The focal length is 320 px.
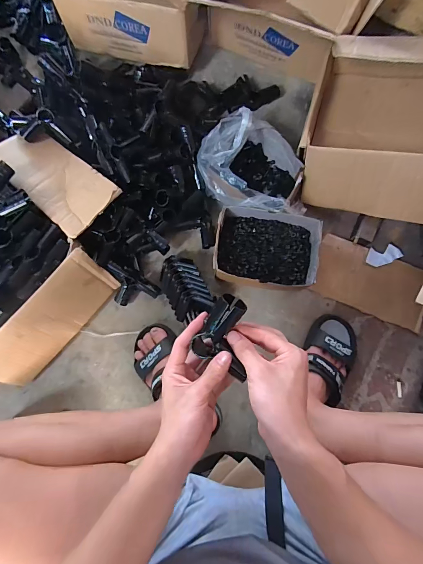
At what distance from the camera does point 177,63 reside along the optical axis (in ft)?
2.570

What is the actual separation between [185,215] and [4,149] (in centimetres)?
39.7

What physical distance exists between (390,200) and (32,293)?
0.725 metres

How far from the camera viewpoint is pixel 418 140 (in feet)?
2.341

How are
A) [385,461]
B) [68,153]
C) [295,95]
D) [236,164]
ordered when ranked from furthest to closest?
[295,95] → [236,164] → [68,153] → [385,461]

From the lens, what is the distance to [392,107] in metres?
0.712

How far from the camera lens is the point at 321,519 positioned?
1.006 feet

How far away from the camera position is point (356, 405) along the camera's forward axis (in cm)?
68.4

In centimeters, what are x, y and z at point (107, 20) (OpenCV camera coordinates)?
(-23.6, -59.0, 71.6)

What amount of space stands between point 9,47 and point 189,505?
42.92 inches

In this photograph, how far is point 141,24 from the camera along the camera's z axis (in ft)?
2.311

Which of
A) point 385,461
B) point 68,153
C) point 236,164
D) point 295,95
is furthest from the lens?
point 295,95

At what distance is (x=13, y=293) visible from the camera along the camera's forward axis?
590mm

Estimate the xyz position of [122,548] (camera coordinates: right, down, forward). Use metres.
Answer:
(-0.087, 0.262, 0.312)

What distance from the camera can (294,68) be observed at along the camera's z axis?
2.610ft

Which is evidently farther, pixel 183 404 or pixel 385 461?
pixel 385 461

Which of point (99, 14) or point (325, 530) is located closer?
point (325, 530)

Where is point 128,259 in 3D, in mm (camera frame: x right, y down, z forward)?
(-181, -50, 690)

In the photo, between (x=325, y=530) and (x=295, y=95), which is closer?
(x=325, y=530)

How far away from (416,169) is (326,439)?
0.524m

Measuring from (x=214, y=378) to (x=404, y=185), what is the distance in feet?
1.811

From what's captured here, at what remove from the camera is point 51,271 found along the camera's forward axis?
60.2 cm

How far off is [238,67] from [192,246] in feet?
1.640
